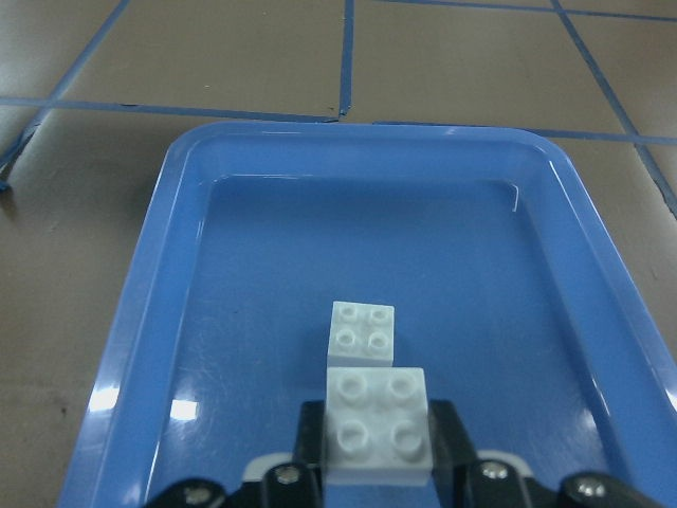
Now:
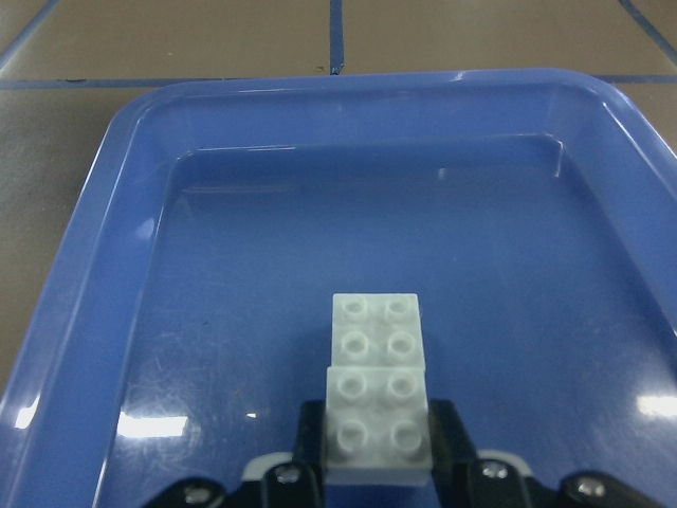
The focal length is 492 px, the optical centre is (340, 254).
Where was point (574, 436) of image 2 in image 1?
[495, 407]
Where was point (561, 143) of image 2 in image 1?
[516, 187]
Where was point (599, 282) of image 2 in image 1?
[530, 300]
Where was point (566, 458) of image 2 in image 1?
[487, 421]
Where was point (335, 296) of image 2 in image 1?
[335, 303]
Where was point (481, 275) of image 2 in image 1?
[443, 289]
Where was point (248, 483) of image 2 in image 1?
on the gripper
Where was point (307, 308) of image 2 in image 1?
[312, 305]
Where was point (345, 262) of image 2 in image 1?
[342, 273]
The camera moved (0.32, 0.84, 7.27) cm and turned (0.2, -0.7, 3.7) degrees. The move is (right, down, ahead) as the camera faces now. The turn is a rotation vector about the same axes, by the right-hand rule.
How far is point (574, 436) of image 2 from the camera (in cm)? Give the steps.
In image 1: (495, 407)
Lens distortion: small
Corrected for the turn = (495, 407) rotated by (-0.2, 0.7, -3.7) degrees = (511, 399)
Shift in x = 511 - 574 = -63 px
Pixels from centre = 511 - 340 = 171 px
Depth = (focal length × move right - pixels from centre × move ahead) / shift = (492 × 0.32 - 171 × 7.27) / (-63) = (157.44 - 1243.17) / (-63) = -1085.73 / (-63) = 17.2 cm
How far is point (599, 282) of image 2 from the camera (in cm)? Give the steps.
In image 1: (530, 300)
Lens distortion: small
Corrected for the turn = (530, 300) rotated by (-0.2, 0.7, -3.7) degrees = (540, 289)
Shift in x = 540 - 599 = -59 px
Pixels from centre = 540 - 340 = 200 px
Depth = (focal length × move right - pixels from centre × move ahead) / shift = (492 × 0.32 - 200 × 7.27) / (-59) = (157.44 - 1454) / (-59) = -1296.56 / (-59) = 22.0 cm
